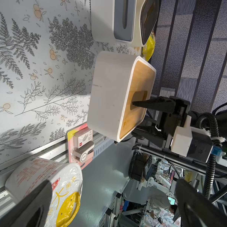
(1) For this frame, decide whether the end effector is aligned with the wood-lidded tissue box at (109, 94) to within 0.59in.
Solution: nope
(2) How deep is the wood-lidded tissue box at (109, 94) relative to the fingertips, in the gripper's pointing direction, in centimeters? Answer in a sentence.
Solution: To be level with the wood-lidded tissue box at (109, 94), the gripper must still advance 11.1cm.
